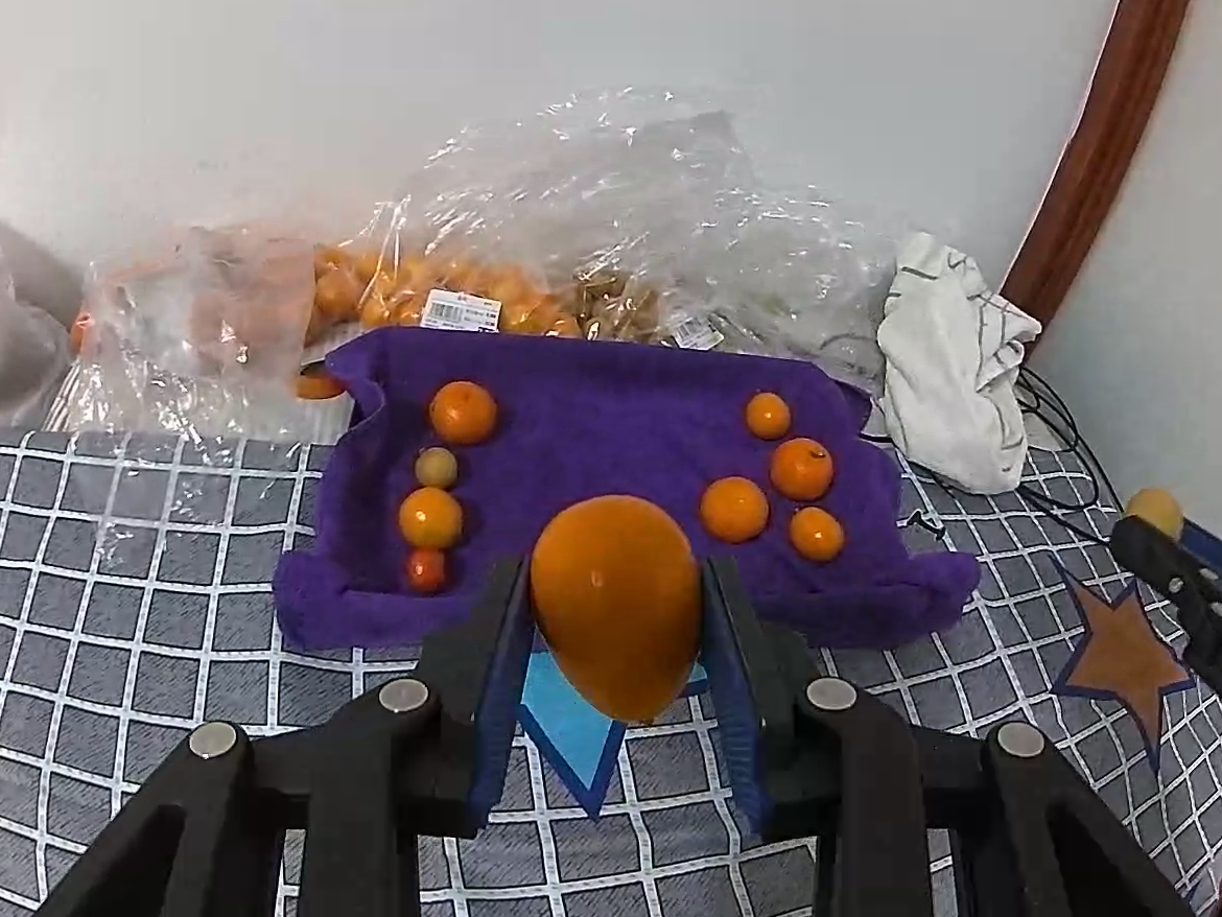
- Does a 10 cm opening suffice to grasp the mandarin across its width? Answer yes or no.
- Yes.
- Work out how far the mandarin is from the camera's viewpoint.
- Around 38.1 cm.
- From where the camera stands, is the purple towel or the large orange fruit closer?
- The large orange fruit.
